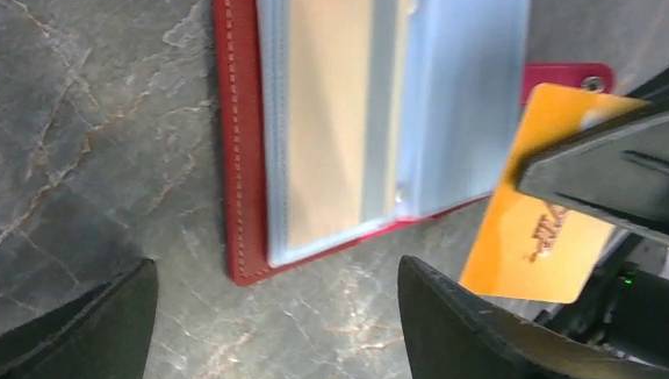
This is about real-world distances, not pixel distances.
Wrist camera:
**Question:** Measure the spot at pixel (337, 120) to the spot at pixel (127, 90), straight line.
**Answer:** Approximately 68 mm.

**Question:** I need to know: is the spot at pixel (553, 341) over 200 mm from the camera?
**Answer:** No.

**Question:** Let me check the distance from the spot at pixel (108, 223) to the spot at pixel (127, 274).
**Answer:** Approximately 21 mm.

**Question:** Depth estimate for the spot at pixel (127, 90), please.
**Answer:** Approximately 130 mm.

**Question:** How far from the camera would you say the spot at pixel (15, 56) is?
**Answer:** Approximately 111 mm.

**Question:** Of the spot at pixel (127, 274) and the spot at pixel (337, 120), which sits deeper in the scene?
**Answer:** The spot at pixel (337, 120).

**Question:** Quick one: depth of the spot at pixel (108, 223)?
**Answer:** Approximately 135 mm.

